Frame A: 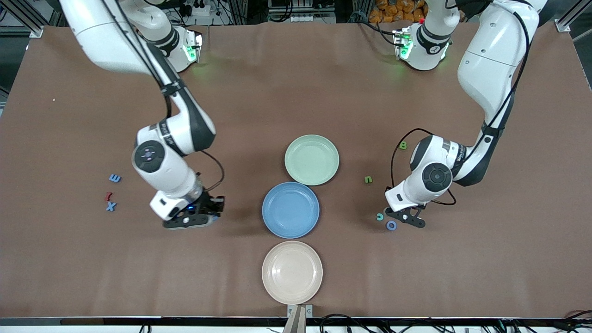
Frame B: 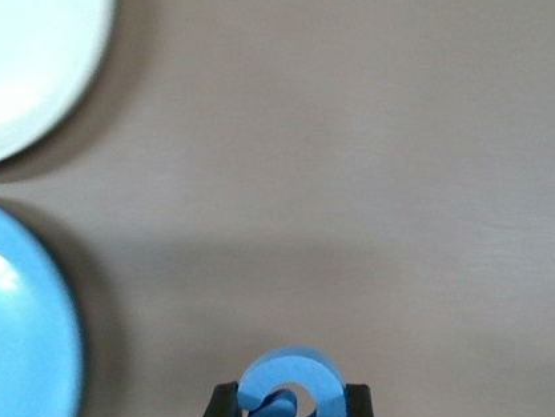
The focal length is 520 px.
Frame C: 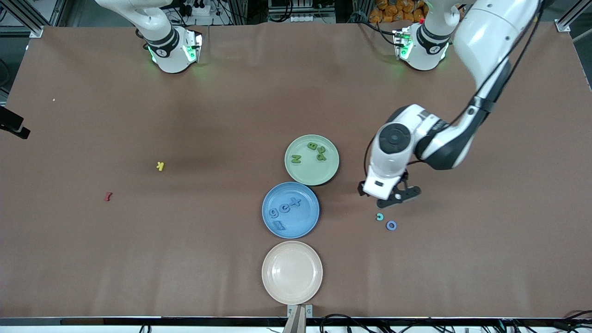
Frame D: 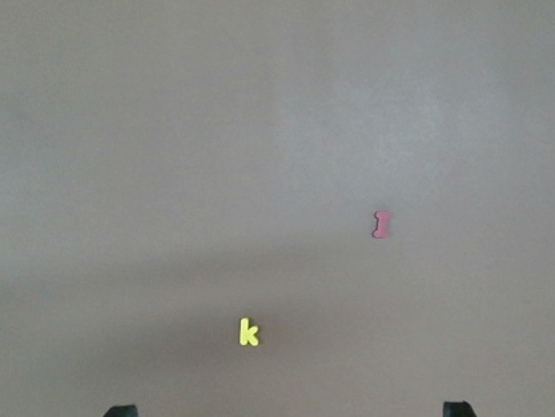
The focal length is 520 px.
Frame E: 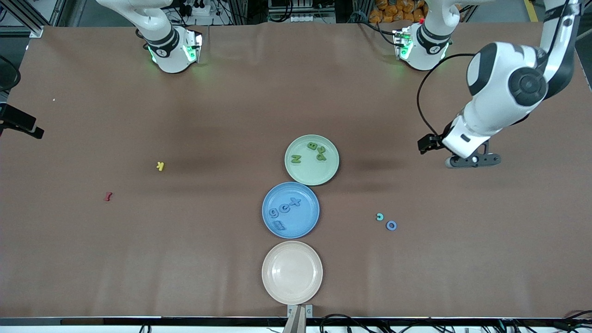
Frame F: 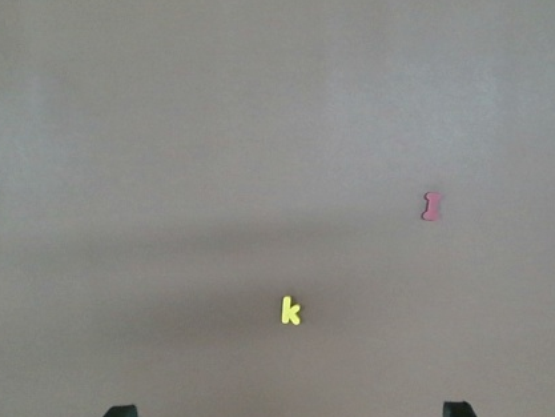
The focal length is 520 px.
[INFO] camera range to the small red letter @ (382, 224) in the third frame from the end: 625 mm.
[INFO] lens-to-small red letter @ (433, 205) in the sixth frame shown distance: 596 mm.
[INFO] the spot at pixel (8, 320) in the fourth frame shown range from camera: 665 mm.
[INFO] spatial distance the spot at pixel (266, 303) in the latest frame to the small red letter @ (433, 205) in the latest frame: 234 mm.
